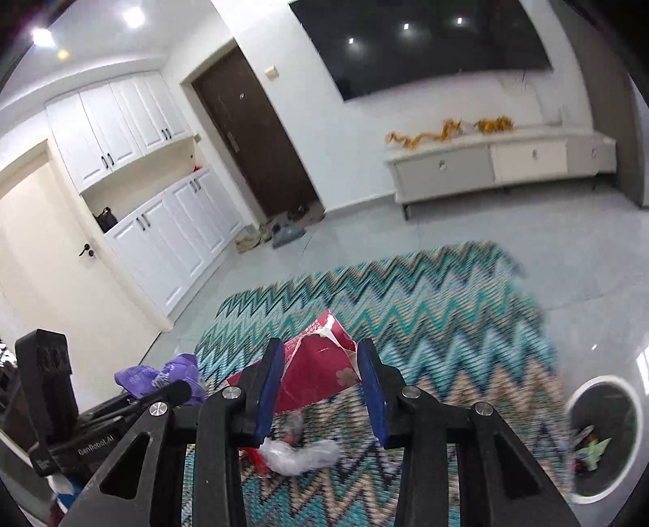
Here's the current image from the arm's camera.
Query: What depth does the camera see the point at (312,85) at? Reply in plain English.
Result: Estimated at 129.5 centimeters.
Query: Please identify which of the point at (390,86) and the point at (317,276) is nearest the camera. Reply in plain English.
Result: That's the point at (317,276).
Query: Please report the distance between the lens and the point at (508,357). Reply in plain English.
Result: About 20.4 centimeters from the camera.
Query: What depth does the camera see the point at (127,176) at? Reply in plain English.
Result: The depth is 156.6 centimeters.
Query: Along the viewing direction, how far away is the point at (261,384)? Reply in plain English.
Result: The depth is 9.1 centimeters.
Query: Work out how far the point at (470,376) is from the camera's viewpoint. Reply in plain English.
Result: Looks like 21.5 centimeters.
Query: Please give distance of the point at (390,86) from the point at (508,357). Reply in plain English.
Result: roughly 160.0 centimeters
